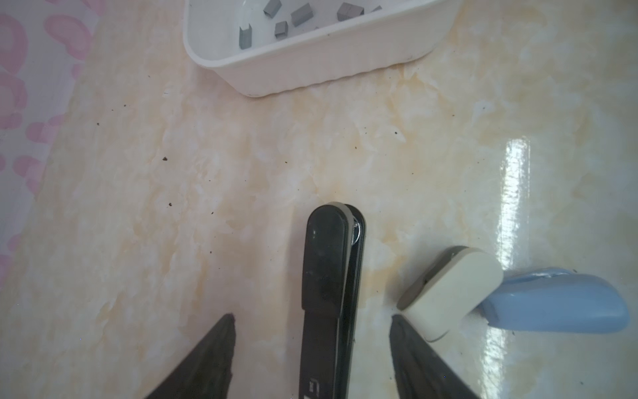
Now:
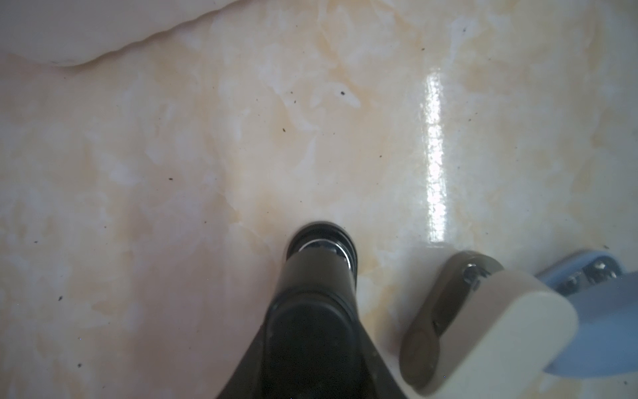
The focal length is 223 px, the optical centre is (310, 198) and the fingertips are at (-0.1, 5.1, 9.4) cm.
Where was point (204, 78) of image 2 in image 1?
[318, 113]
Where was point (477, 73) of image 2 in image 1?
[488, 135]
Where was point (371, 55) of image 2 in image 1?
[418, 114]
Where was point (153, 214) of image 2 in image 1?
[272, 179]
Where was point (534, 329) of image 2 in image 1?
[476, 275]
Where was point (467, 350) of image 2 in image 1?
[434, 283]
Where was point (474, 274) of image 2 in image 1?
[455, 252]
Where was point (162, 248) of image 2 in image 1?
[271, 198]
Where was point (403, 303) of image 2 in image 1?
[409, 269]
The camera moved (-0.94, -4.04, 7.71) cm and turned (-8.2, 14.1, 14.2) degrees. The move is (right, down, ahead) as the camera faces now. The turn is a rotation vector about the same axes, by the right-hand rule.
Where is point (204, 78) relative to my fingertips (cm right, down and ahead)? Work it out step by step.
Match in image 1: (318, 113)
Lens distortion: small
With the camera's turn undone = (318, 113) rotated by (8.2, -14.1, -14.2) degrees = (234, 78)
Parallax in x = 234 − 204 = 30 px
Pixels from centre = 234 − 310 = -76 px
Depth = (focal length × move right − pixels from centre × move ahead) / parallax = (223 × (-0.94) − (-76) × 7.71) / 30 = (-209.62 − (-585.96)) / 30 = 376.34 / 30 = 12.5 cm
Right of the camera ≈ -5.9 cm
Down from the camera ≈ -6.3 cm
Offset = (right, down, depth) − fingertips = (-5.9, -6.3, 12.5) − (-0.1, 5.1, 9.4) = (-5.8, -11.4, 3.1) cm
Between the fingers? no
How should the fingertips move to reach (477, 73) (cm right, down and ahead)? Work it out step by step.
Match in image 1: (488, 135)
Lens distortion: small
With the camera's turn undone = (488, 135) rotated by (8.2, -14.1, -14.2) degrees = (398, 78)
Parallax in x = 398 − 477 = -79 px
Pixels from centre = 398 − 310 = 88 px
Depth = (focal length × move right − pixels from centre × move ahead) / parallax = (223 × (-0.94) − 88 × 7.71) / (-79) = (-209.62 − 678.48) / (-79) = -888.1 / (-79) = 11.2 cm
Right of the camera ≈ 8.4 cm
Down from the camera ≈ -5.9 cm
Offset = (right, down, depth) − fingertips = (8.4, -5.9, 11.2) − (-0.1, 5.1, 9.4) = (8.5, -11.0, 1.8) cm
Between the fingers? no
